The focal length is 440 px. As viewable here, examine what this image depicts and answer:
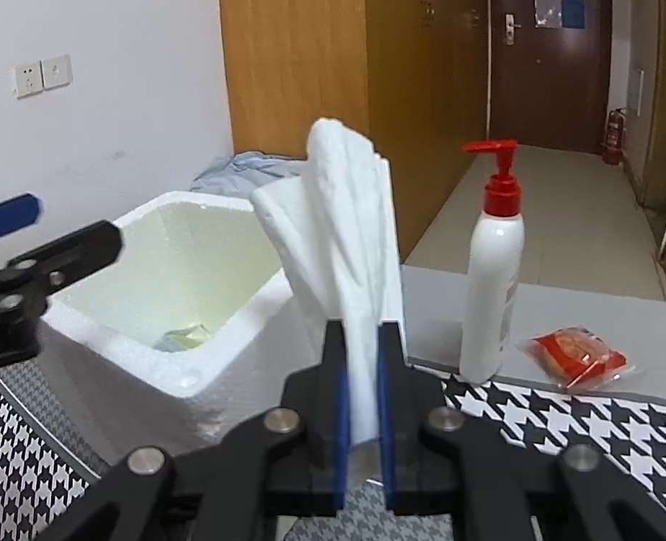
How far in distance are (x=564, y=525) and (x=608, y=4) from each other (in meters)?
3.843

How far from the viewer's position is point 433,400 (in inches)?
3.63

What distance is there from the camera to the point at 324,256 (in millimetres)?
136

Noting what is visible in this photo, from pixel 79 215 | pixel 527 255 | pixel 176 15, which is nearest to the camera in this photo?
pixel 79 215

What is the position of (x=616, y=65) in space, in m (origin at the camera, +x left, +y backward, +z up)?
(-2.265, -2.710, 1.589)

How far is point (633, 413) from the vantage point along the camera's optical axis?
290 millimetres

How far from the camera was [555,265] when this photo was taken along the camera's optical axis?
183.3cm

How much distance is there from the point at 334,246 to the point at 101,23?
1.302 m

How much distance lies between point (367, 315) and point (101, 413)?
0.189m

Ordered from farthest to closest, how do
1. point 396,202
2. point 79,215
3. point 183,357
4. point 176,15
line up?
point 396,202, point 176,15, point 79,215, point 183,357

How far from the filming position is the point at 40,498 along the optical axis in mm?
260

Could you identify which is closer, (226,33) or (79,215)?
(79,215)

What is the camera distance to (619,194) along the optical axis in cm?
246.4

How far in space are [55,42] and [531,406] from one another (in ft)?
4.223

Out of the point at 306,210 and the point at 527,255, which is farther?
the point at 527,255

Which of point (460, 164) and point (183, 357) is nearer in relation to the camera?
point (183, 357)

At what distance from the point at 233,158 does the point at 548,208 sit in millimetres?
1804

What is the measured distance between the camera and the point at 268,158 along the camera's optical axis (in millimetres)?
1572

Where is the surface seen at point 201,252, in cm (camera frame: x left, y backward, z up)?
(10.6, -34.6, 1.3)

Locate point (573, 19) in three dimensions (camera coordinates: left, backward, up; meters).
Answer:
(-1.905, -2.704, 1.958)

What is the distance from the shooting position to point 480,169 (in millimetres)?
2993

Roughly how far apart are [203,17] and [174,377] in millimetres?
1548

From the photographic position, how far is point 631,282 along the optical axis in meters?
1.643
